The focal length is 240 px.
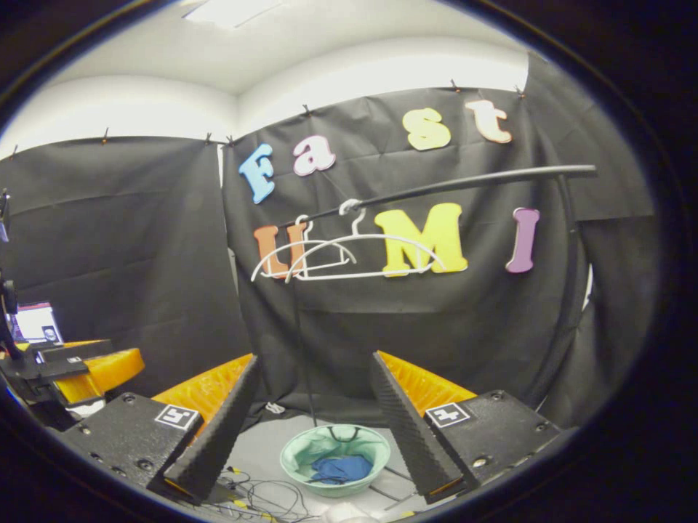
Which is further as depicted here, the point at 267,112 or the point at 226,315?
the point at 267,112

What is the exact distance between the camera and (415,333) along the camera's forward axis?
92.3 cm

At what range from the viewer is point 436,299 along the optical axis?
2.879ft

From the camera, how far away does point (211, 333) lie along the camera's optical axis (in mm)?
1101

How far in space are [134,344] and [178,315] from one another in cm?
34.0

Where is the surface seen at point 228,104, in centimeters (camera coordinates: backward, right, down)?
(-155.2, -106.9, -177.0)

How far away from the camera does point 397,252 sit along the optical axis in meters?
0.907

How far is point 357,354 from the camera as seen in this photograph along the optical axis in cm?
100.4

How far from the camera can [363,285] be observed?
3.168 ft

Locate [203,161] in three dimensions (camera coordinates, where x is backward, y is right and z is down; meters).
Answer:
(-1.112, -0.864, -0.718)

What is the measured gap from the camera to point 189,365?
0.995m

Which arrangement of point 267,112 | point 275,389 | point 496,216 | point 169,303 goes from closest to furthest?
point 496,216 < point 169,303 < point 275,389 < point 267,112

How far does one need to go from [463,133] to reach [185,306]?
1700 millimetres

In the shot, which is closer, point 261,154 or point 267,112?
point 261,154

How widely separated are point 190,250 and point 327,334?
2.923 ft

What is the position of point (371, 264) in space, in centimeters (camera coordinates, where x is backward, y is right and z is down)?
(-94.9, 9.1, 1.2)

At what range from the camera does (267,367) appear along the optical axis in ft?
3.923

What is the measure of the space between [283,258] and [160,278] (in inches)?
27.75

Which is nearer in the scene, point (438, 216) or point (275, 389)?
point (438, 216)

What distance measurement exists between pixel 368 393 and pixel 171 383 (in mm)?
1094

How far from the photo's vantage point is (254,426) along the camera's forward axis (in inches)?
39.27

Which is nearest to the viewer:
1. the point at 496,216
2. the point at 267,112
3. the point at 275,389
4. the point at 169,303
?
the point at 496,216

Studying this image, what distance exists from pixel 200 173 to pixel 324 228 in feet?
2.885
